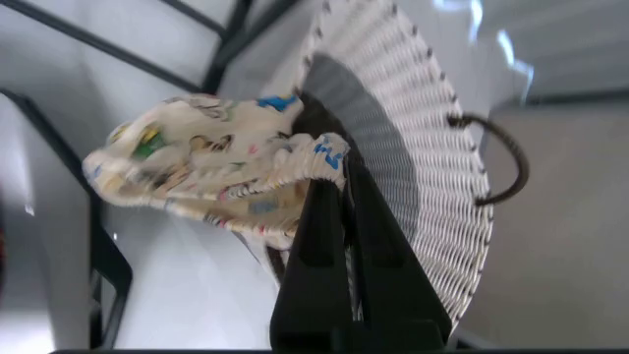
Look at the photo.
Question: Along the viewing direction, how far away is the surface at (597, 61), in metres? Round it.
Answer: 0.95

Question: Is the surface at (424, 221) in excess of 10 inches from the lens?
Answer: Yes.

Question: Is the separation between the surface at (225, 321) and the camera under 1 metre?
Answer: Yes.

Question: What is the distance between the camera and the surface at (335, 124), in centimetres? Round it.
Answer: 67

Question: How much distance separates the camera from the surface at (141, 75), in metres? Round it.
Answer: 0.65

